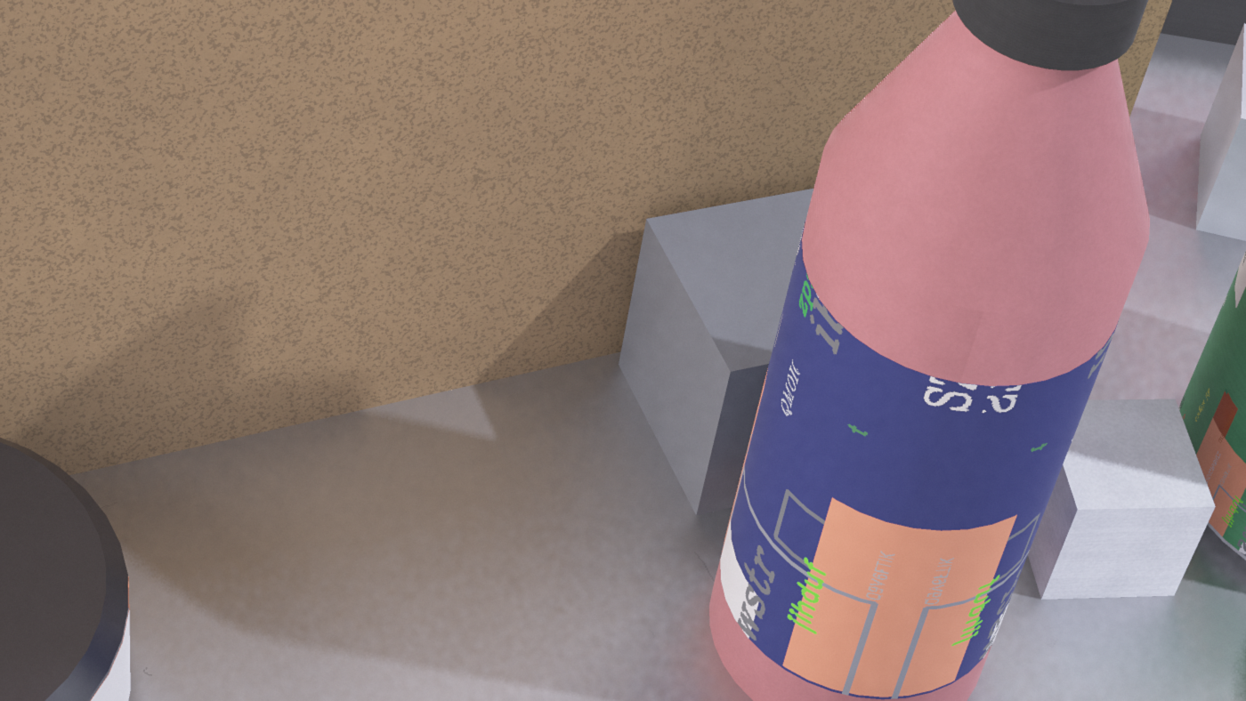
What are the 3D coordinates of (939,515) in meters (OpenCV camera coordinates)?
(0.056, 0.029, 0.456)

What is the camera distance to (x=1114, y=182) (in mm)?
419

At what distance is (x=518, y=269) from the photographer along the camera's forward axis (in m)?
0.537

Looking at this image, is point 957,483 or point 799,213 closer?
point 957,483

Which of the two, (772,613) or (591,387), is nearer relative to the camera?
(772,613)

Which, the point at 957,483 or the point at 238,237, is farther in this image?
the point at 238,237

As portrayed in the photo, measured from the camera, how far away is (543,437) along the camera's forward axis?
1.808ft

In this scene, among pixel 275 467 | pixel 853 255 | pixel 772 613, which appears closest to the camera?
pixel 853 255

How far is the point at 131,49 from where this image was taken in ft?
1.484

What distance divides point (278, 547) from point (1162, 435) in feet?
0.603

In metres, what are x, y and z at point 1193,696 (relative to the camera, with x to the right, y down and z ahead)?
(0.117, 0.071, 0.526)

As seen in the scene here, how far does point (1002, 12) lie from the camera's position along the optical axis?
1.298 feet

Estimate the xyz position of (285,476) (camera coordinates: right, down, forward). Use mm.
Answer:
(-70, 26, 534)

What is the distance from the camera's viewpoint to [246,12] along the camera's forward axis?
1.498 ft

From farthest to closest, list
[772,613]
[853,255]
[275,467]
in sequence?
1. [275,467]
2. [772,613]
3. [853,255]

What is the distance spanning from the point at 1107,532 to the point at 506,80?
153 mm

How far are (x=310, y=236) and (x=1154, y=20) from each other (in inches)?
7.62

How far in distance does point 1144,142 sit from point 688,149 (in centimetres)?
16.4

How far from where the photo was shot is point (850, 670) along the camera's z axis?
490 millimetres

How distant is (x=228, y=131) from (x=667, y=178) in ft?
0.333

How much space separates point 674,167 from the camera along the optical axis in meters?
0.534

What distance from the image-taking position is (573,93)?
0.506 metres

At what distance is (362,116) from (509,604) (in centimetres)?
10.4
